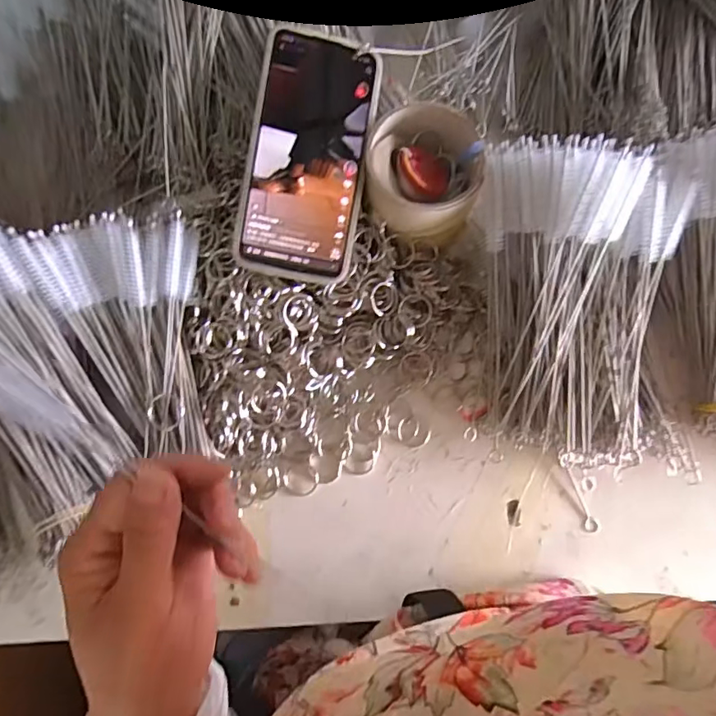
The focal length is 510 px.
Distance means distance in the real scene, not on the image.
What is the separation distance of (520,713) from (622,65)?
43.8cm

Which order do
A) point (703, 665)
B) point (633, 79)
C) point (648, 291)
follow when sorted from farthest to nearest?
point (633, 79) > point (648, 291) > point (703, 665)

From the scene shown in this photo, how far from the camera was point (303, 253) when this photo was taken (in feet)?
1.150

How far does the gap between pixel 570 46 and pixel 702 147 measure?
14.3 cm

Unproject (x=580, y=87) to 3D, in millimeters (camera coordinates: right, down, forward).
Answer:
(177, -215, 407)

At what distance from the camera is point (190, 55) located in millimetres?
348

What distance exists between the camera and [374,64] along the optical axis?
0.352 meters

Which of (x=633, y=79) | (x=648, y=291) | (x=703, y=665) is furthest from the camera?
(x=633, y=79)

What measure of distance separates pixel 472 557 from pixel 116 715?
0.240m

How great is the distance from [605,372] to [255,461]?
0.841 ft

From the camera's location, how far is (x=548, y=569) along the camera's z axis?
365 mm

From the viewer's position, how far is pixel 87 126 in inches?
15.46

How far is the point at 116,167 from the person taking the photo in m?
0.387

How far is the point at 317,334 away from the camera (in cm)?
37.7

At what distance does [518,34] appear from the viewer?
40.8 cm

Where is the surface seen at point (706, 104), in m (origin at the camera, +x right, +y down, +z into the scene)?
(0.270, -0.196, 0.396)

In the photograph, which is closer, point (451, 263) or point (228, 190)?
point (228, 190)

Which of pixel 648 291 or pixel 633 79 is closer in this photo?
pixel 648 291

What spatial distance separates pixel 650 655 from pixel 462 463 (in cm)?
18.6

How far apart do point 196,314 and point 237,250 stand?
2.12 inches

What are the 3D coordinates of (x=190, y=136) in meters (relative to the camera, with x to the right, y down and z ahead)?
(-0.117, -0.155, 0.359)

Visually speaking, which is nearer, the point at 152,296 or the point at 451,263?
the point at 152,296

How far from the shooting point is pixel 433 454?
0.383 metres
